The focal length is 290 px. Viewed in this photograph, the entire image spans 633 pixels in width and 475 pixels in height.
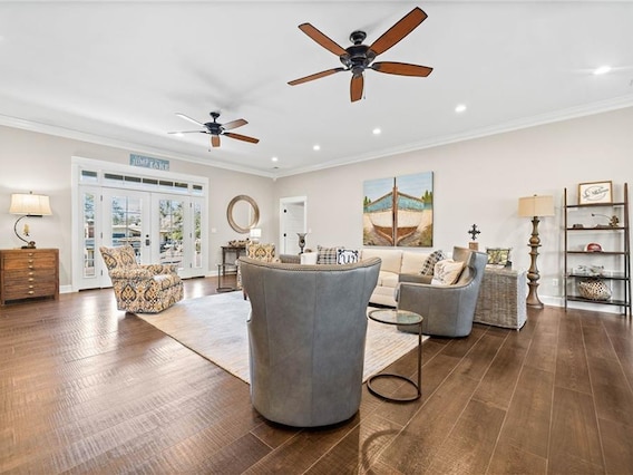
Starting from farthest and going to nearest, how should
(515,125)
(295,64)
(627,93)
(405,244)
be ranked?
(405,244)
(515,125)
(627,93)
(295,64)

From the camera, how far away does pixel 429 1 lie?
239 centimetres

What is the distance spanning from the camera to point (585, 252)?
174 inches

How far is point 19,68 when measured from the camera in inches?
125

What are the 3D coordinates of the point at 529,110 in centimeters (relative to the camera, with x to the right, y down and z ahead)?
(324, -193, 456)

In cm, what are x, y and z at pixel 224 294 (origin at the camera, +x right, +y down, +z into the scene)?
(-167, 103, 509)

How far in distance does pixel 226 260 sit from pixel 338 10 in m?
6.41

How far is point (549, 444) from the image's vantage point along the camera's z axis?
1.62 meters

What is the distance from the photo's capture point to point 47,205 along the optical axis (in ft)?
15.3

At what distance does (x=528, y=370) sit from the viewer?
8.20 ft

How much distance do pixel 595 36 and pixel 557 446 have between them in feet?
11.7

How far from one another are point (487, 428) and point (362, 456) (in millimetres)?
809

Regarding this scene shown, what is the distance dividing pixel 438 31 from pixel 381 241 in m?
4.41

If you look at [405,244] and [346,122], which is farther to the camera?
[405,244]

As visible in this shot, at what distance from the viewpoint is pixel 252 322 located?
5.54 ft

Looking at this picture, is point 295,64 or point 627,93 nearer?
point 295,64

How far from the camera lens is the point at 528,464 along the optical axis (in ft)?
4.82

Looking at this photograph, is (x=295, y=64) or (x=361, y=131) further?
(x=361, y=131)

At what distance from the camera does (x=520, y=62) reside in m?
3.27

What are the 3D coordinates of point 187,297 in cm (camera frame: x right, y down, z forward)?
(-228, 105, 494)

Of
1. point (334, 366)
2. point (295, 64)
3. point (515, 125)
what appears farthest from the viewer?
point (515, 125)

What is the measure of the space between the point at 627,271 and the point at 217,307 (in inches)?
228

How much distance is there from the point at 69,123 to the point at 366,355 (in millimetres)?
6067
